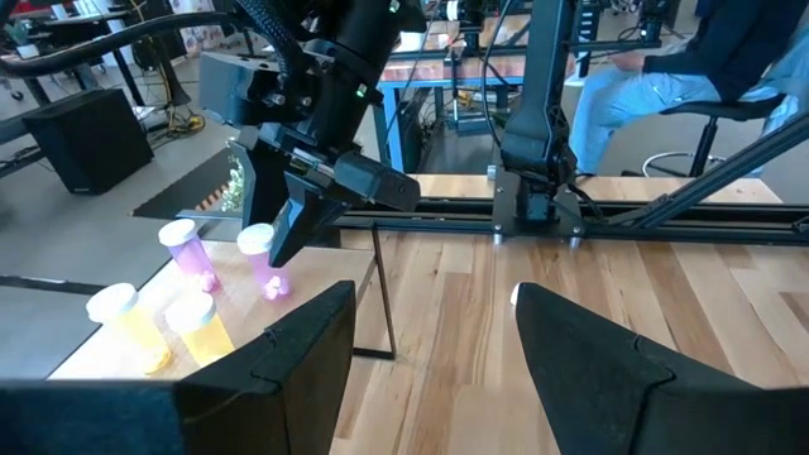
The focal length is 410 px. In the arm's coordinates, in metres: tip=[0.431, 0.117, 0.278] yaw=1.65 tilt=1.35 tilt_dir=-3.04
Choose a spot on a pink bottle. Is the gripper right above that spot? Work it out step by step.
Pink bottle: pixel (254, 240)
Spot straight below the gripper: below the image
Error right in the image ~ -0.131 m
Error up in the image ~ 0.162 m
Image right, in the arm's axes = (cos(yaw), sin(yaw)) = (cos(1.65), sin(1.65)) = (-0.079, 0.997)
Image up, in the arm's axes = (-sin(yaw), cos(yaw)) = (-0.997, -0.079)
Move = error right * image right + error up * image up = -0.131 * (-0.079, 0.997) + 0.162 * (-0.997, -0.079) = (-0.151, -0.143) m
Goal = tip + move = (0.431, 0.117) + (-0.151, -0.143) = (0.280, -0.026) m
Distance to move = sqrt((-0.151)**2 + (-0.143)**2) = 0.208 m
Lined up (within 0.02 m)? 0.208 >= 0.02, so no
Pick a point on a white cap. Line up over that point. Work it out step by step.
White cap: pixel (114, 301)
Spot straight below the gripper: below the image
Error right in the image ~ -0.201 m
Error up in the image ~ 0.104 m
Image right, in the arm's axes = (cos(yaw), sin(yaw)) = (cos(1.65), sin(1.65)) = (-0.079, 0.997)
Image up, in the arm's axes = (-sin(yaw), cos(yaw)) = (-0.997, -0.079)
Move = error right * image right + error up * image up = -0.201 * (-0.079, 0.997) + 0.104 * (-0.997, -0.079) = (-0.088, -0.209) m
Goal = tip + move = (0.431, 0.117) + (-0.088, -0.209) = (0.343, -0.092) m
Distance to move = sqrt((-0.088)**2 + (-0.209)**2) = 0.227 m
Lined up already (within 0.02 m)? 0.227 >= 0.02, so no
